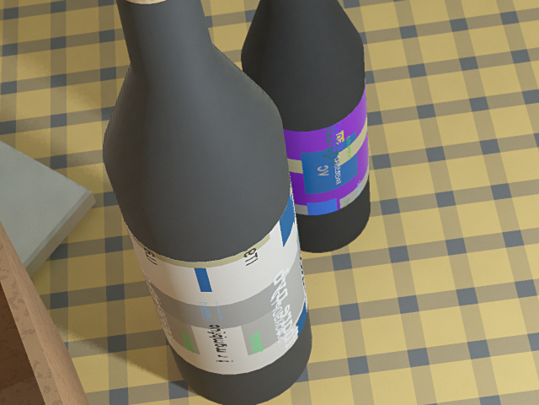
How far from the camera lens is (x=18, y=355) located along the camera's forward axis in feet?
2.053

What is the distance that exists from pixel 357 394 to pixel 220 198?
0.645 ft

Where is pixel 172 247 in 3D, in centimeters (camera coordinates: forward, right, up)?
(49.8, -4.1, -1.9)

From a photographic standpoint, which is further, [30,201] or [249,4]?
[249,4]

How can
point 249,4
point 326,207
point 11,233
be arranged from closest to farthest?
point 326,207
point 11,233
point 249,4

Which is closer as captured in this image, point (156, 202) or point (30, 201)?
point (156, 202)

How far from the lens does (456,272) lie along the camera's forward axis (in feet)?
2.171

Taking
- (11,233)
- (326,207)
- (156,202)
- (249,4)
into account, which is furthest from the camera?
(249,4)

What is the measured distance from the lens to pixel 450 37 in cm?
75.5

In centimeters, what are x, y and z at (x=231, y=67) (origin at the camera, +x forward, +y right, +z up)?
(46.5, -1.5, 5.3)

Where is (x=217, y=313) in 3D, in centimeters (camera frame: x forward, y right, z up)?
(54.3, -2.4, -5.0)

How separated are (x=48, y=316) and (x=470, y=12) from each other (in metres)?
0.341

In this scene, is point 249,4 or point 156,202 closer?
point 156,202

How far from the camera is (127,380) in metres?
0.644

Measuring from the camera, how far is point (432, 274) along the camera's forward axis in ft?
2.173

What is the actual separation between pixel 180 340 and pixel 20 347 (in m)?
0.094

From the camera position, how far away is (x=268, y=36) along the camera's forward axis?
1.797ft

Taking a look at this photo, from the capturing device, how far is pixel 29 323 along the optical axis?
47.3cm

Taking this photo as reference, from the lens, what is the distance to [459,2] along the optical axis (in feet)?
2.528

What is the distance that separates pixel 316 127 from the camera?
58.0 cm

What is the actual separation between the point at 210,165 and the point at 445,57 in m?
0.322

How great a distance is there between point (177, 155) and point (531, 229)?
283mm

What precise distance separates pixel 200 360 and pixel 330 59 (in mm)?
162
